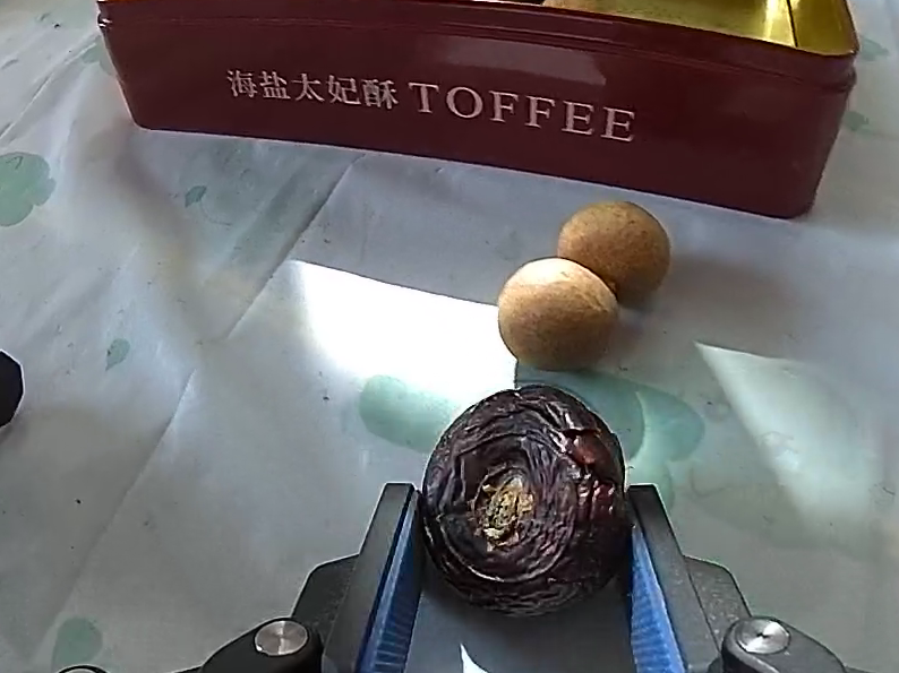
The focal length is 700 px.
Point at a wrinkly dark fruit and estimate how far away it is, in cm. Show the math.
Pixel: (525, 517)
Edges: (494, 394), (555, 611)
Size in the image = √((555 - 494)² + (611 - 394)²) = 225 px
Real size ≈ 3.7 cm
Distance = focal length · real size / size in the image = 700 · 3.7 / 225 = 11.5 cm
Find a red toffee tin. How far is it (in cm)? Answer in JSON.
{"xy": [478, 115], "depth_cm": 18.3}
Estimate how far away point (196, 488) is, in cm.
13.2
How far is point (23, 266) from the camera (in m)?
0.173
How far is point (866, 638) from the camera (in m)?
0.112
